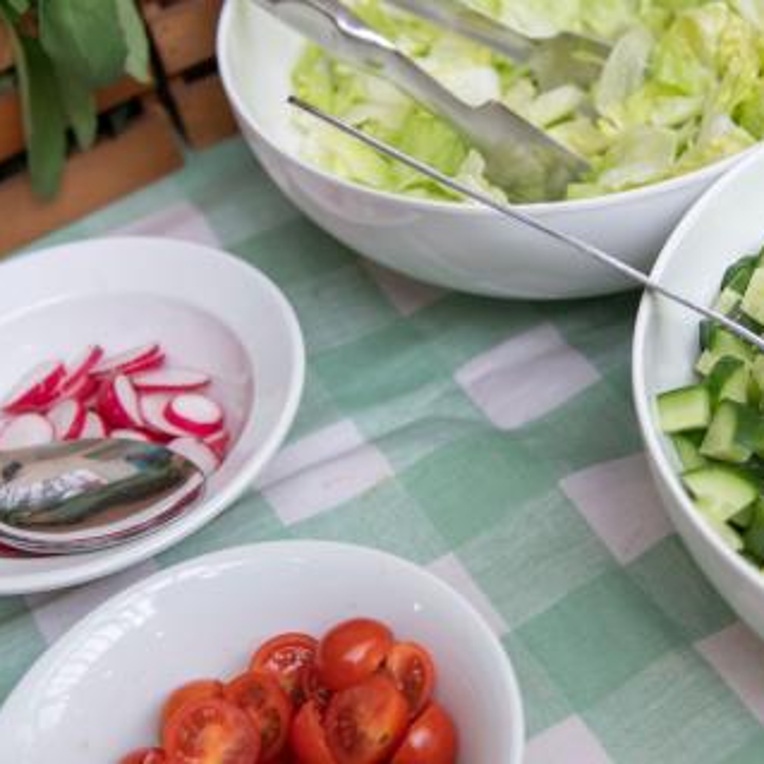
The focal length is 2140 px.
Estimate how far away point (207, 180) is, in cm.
92.5
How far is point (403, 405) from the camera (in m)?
0.80
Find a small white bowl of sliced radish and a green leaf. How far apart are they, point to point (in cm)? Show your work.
Small white bowl of sliced radish: pixel (65, 386), depth ~ 81.3 cm
Green leaf: pixel (41, 116), depth ~ 86.3 cm
Difference in the image plane ~ 11.2 cm
Depth difference = 86.3 - 81.3 = 5.0 cm
Total distance = sqrt(difference in the image plane**2 + depth difference**2) = sqrt(11.2**2 + 5.0**2) = 12.3 cm
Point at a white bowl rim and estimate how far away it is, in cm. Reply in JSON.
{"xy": [118, 552], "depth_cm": 71.8}
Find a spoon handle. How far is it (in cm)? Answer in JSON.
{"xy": [597, 255], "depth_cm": 71.5}
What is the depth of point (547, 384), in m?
0.80
